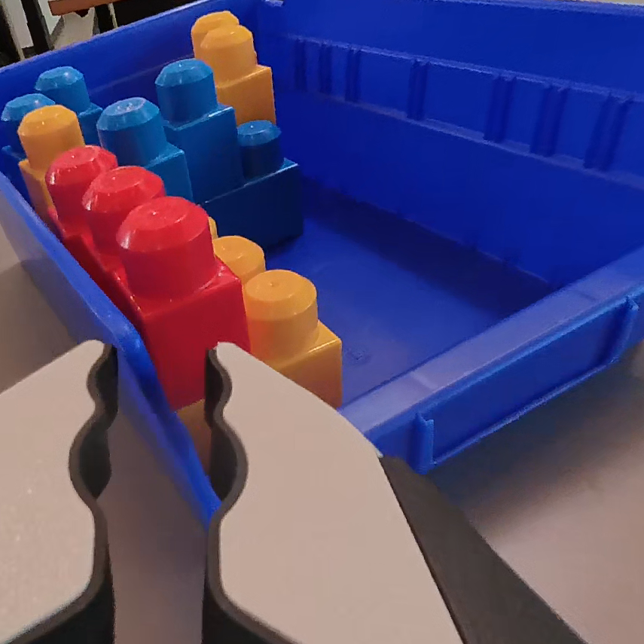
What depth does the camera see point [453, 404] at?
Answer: 17.3 cm
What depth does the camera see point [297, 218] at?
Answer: 33.5 cm
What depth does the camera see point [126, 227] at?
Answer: 15.2 cm
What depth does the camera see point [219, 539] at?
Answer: 7.6 cm
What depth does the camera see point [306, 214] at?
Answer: 36.2 cm
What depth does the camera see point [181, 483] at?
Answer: 16.4 cm
